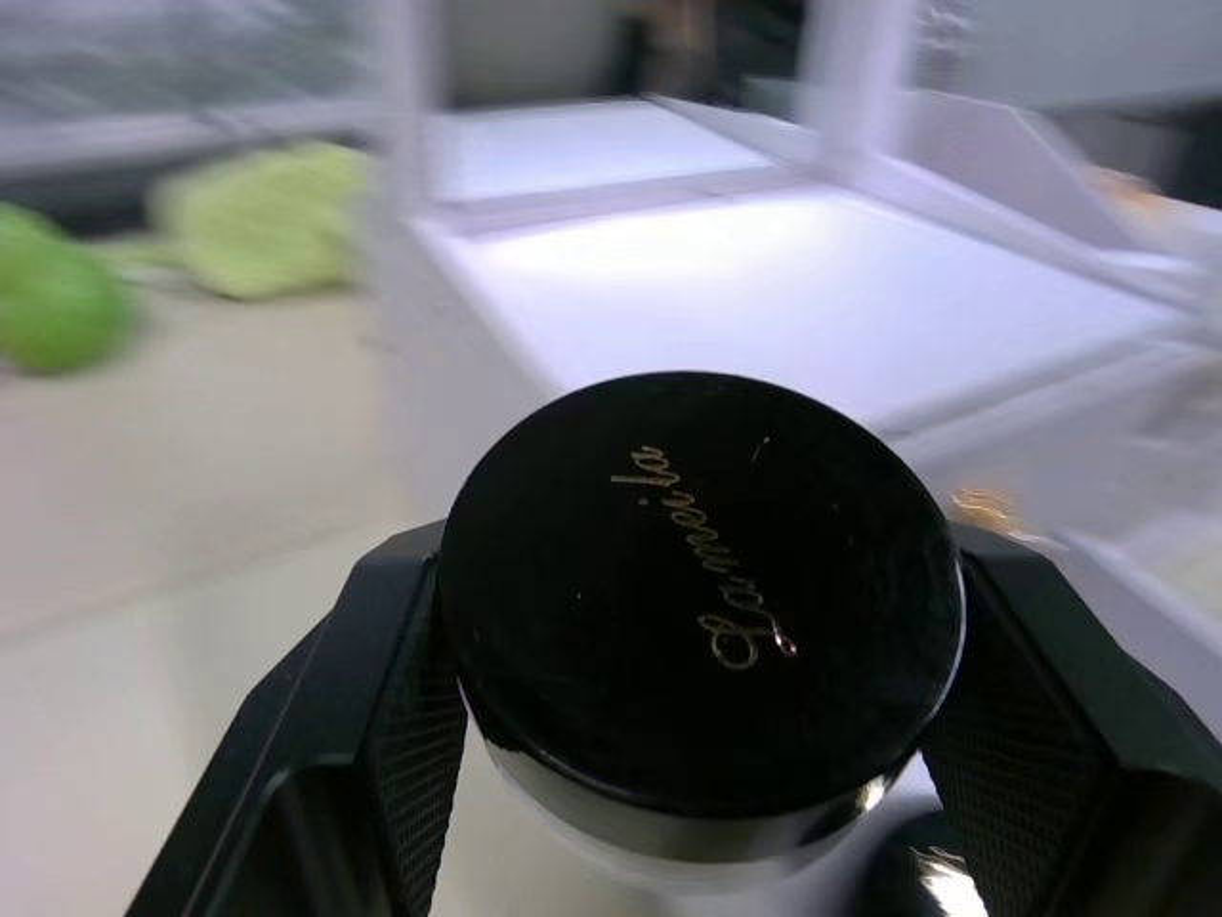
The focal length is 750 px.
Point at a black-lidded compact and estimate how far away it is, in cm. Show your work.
Location: (701, 587)
Edge pixels: (443, 618), (963, 618)
Size in pixels = 963 - 443 = 520 px
Actual size: about 4.7 cm
Depth = focal length * actual size / size in pixels = 750 * 4.7 / 520 = 6.8 cm
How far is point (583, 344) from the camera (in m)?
0.16
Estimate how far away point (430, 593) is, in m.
0.07
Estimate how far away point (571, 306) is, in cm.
17.6
